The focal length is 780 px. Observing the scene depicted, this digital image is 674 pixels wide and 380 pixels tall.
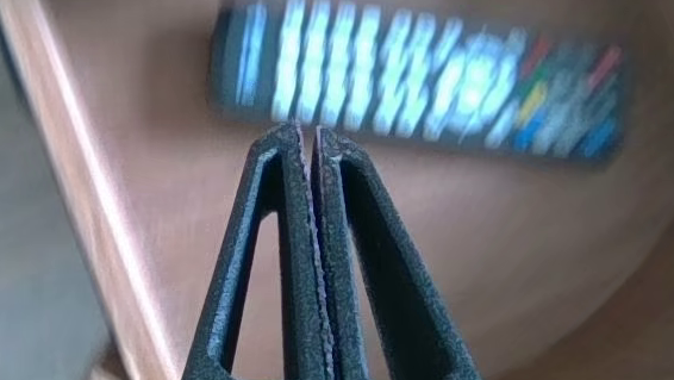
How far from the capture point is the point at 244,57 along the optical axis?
1.058 feet

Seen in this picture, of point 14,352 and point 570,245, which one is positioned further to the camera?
point 14,352

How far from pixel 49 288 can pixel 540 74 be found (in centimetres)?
62.3

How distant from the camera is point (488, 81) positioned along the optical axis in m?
0.346

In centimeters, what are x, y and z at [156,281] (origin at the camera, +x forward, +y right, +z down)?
(33.2, -8.0, 4.0)

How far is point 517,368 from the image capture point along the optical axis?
360 mm

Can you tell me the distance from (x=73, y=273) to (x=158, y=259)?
52.0cm

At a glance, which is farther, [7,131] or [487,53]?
[7,131]

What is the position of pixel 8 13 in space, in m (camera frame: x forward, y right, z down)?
(0.256, -0.115, -0.062)

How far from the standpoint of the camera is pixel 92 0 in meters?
0.327

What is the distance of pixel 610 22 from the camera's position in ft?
1.209

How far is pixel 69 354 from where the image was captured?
31.78 inches

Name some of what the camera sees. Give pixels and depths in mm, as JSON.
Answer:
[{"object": "remote", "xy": [423, 83], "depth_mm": 341}]

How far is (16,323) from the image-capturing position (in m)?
0.794

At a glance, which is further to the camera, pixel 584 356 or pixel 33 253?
pixel 33 253

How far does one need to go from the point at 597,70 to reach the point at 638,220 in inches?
2.91

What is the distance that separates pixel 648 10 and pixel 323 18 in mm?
148

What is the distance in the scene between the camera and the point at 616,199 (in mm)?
372
